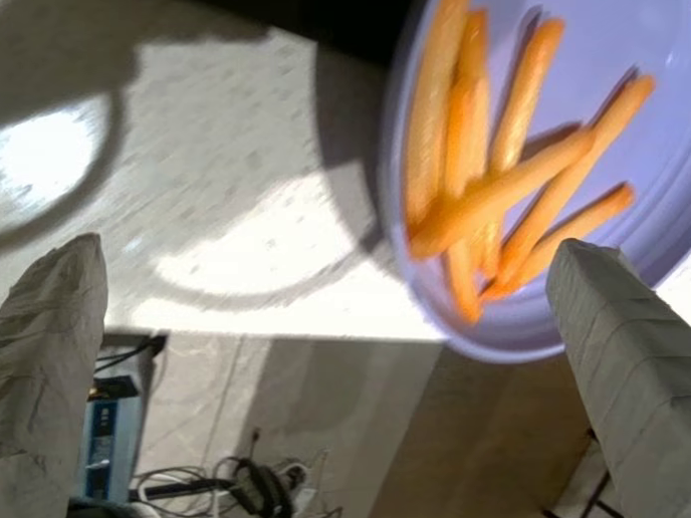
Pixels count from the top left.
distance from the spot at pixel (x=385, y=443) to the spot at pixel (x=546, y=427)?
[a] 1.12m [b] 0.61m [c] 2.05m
b
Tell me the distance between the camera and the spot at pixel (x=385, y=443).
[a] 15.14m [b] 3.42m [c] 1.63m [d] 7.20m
c
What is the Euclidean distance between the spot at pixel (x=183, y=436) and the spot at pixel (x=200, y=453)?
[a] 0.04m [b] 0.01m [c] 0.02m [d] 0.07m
d
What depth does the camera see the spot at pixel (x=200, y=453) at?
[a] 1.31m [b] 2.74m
a
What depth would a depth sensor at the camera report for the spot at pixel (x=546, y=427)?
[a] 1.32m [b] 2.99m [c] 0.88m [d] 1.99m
d
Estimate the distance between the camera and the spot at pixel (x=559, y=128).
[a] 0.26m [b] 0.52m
a
